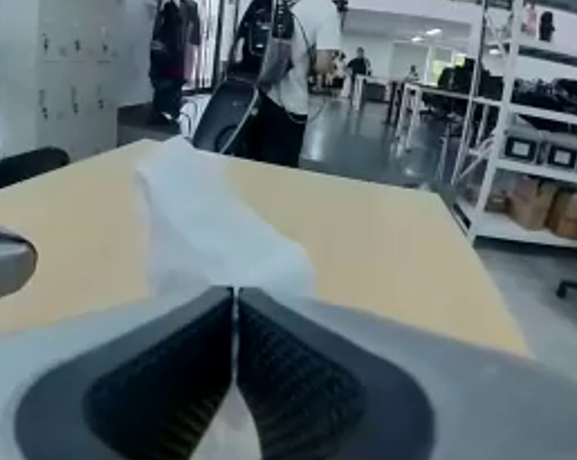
[INFO] foreground pick, point (x=12, y=178) vs point (x=124, y=151): Point (x=12, y=178)
[INFO] depth difference (point (x=362, y=221) farther than point (x=349, y=297)): 258 mm
[INFO] distance camera to point (x=454, y=288): 583 mm
[INFO] point (x=140, y=25) or point (x=25, y=28) in front: Point (x=25, y=28)
[INFO] straight-line distance point (x=12, y=178) to point (x=124, y=151): 340 mm
[INFO] straight-line distance point (x=25, y=28) to point (x=454, y=288): 2290 mm
